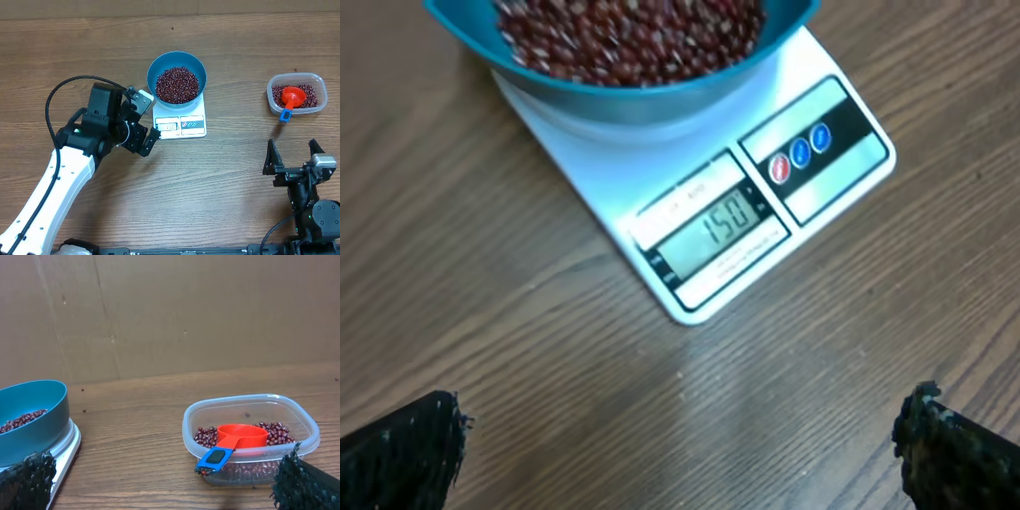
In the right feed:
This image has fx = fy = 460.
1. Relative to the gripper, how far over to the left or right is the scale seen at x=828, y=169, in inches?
2.9 in right.
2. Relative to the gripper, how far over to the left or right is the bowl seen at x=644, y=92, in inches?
0.5 in left.
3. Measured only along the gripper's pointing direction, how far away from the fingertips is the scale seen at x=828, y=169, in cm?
Approx. 16.8 cm.
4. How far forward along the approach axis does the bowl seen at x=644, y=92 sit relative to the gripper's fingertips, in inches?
Approx. 3.4 in.
